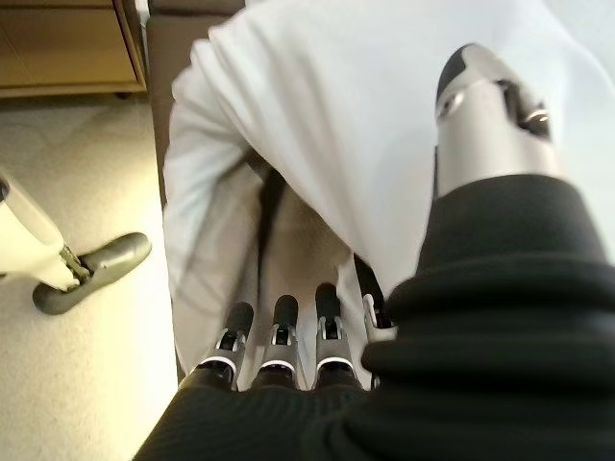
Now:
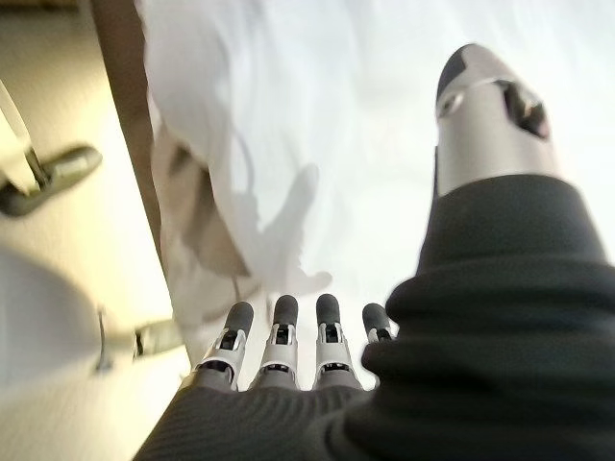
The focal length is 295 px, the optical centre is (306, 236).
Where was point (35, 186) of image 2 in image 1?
[76, 280]
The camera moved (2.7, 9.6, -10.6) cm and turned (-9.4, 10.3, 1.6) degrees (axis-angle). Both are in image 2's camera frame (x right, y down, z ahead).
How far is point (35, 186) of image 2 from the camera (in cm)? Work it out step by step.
Match in image 1: (76, 280)
Lens distortion: small
Corrected for the turn = (76, 280) rotated by (9.4, -10.3, -1.6) degrees = (-19, 243)
Shift in y = 243 − 186 = 57 px
Pixels from centre = 243 − 236 = 7 px
Depth = (focal length × move down − pixels from centre × move ahead) / shift = (295 × 9.6 − 7 × (-10.6)) / 57 = (2832 − (-74.2)) / 57 = 2906.2 / 57 = 51.0 cm
